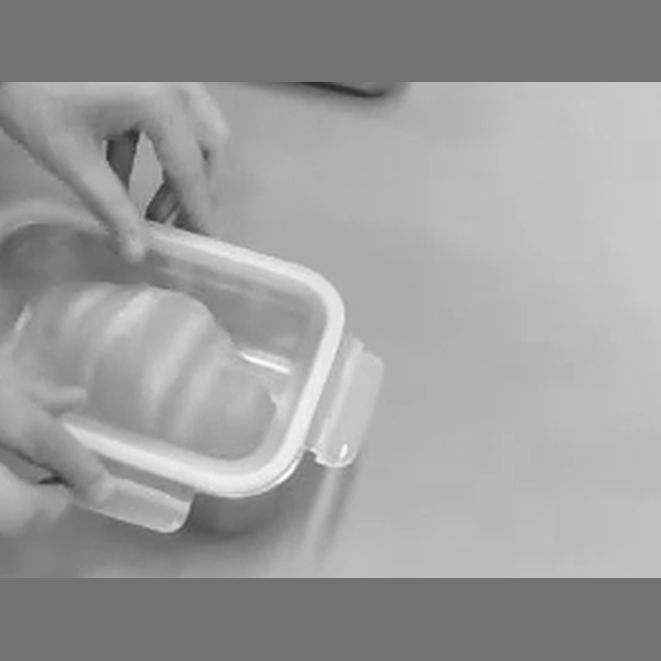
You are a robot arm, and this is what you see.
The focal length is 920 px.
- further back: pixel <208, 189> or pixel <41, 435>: Pixel <208, 189>.
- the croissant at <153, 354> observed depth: 43cm.
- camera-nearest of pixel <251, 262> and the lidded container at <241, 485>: The lidded container at <241, 485>.
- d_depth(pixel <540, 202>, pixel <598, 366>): 8cm.
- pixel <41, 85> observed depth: 42cm.
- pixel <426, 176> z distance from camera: 61cm.
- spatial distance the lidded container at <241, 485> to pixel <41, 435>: 9cm.
